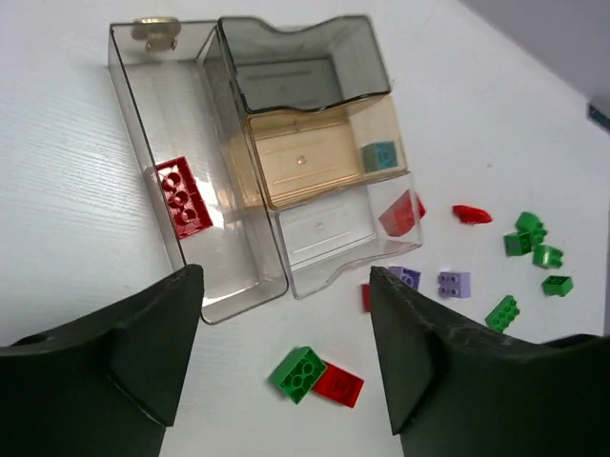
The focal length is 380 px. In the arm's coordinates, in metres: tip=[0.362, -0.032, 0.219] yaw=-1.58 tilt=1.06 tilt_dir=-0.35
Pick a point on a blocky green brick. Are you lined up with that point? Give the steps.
Blocky green brick: at (301, 368)
Spot straight below the gripper: (172, 266)
Offset right in the image ≈ 0.121 m
Offset up in the image ≈ -0.101 m
Image right, in the arm's axes = (cos(yaw), sin(yaw)) = (cos(-1.58), sin(-1.58)) = (-0.009, -1.000)
Image up, in the arm's axes = (-sin(yaw), cos(yaw)) = (1.000, -0.009)
Move = offset right * image right + offset up * image up = 0.121 * (-0.009, -1.000) + (-0.101) * (1.000, -0.009) = (-0.102, -0.120) m
Target = tip + move = (0.362, -0.032) + (-0.102, -0.120) = (0.260, -0.152) m
Length of the move = sqrt((-0.102)^2 + (-0.120)^2) = 0.157 m
Lined up (within 0.02 m)? 0.157 >= 0.02, so no
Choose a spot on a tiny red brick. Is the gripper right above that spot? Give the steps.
Tiny red brick: at (337, 385)
Spot straight below the gripper: (172, 266)
Offset right in the image ≈ 0.165 m
Offset up in the image ≈ -0.124 m
Image right, in the arm's axes = (cos(yaw), sin(yaw)) = (cos(-1.58), sin(-1.58)) = (-0.009, -1.000)
Image up, in the arm's axes = (-sin(yaw), cos(yaw)) = (1.000, -0.009)
Move = offset right * image right + offset up * image up = 0.165 * (-0.009, -1.000) + (-0.124) * (1.000, -0.009) = (-0.125, -0.164) m
Target = tip + move = (0.362, -0.032) + (-0.125, -0.164) = (0.237, -0.196) m
Length of the move = sqrt((-0.125)^2 + (-0.164)^2) = 0.206 m
Lined up (within 0.02 m)? 0.206 >= 0.02, so no
